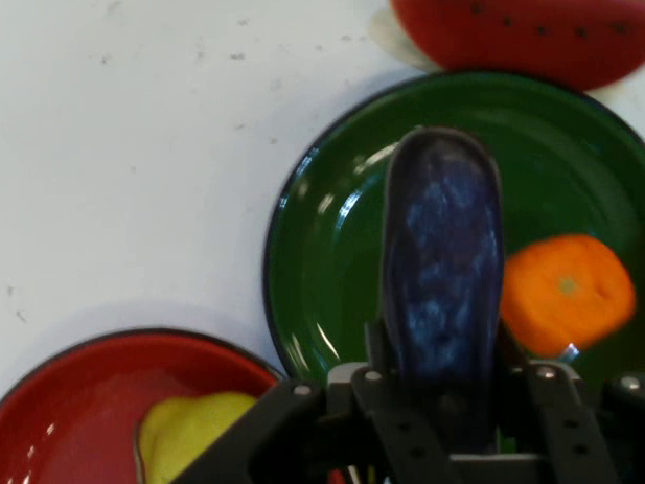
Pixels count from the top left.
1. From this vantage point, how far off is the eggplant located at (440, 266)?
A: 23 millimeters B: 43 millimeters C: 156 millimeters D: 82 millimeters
C
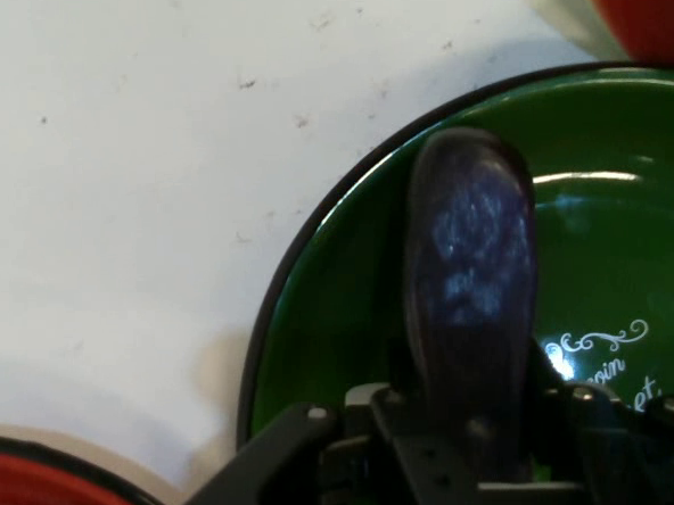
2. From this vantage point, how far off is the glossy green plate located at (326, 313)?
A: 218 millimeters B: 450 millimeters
A
